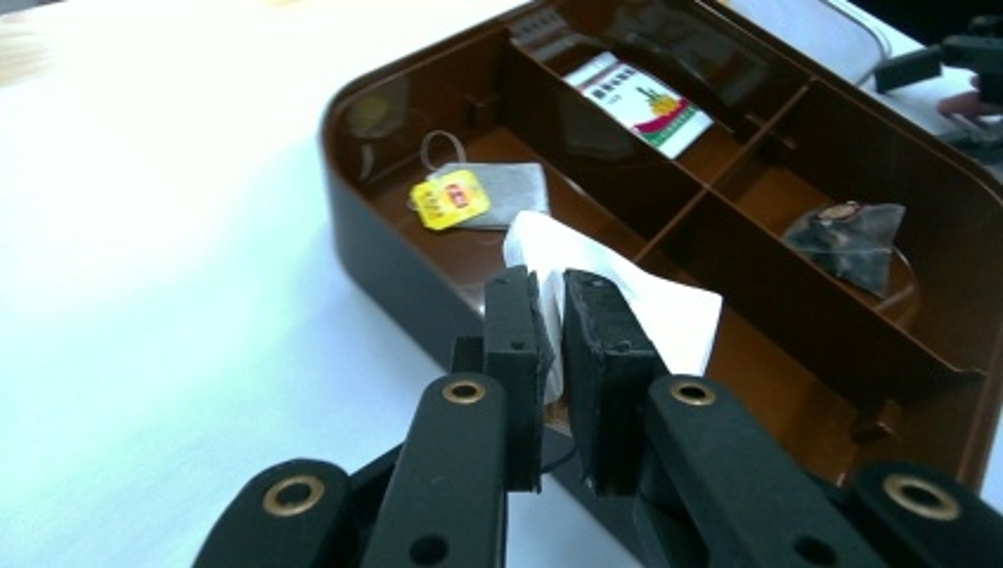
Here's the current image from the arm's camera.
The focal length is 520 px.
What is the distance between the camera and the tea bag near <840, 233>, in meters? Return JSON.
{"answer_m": 0.263}
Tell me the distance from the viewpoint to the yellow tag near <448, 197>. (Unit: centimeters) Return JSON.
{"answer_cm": 24.6}
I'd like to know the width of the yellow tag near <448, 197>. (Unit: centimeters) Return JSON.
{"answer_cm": 3.3}
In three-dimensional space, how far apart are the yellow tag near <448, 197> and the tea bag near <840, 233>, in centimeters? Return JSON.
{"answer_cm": 20.2}
